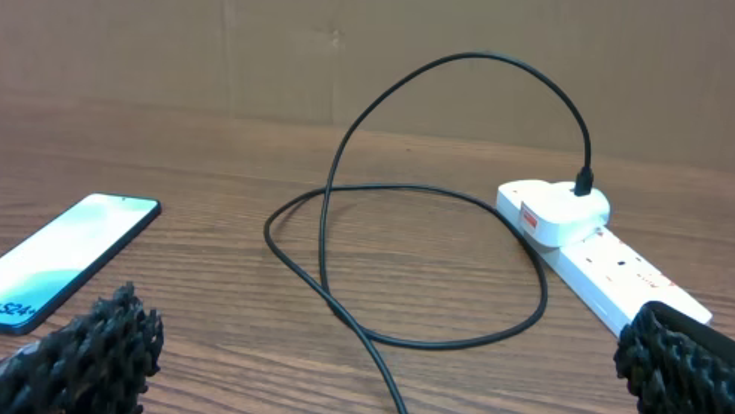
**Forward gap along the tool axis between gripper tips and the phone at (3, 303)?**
18.1 centimetres

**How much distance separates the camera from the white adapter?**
38.1 centimetres

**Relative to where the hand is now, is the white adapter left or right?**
right

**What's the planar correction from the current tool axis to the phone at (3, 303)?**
27.4 centimetres left, 16.3 centimetres down

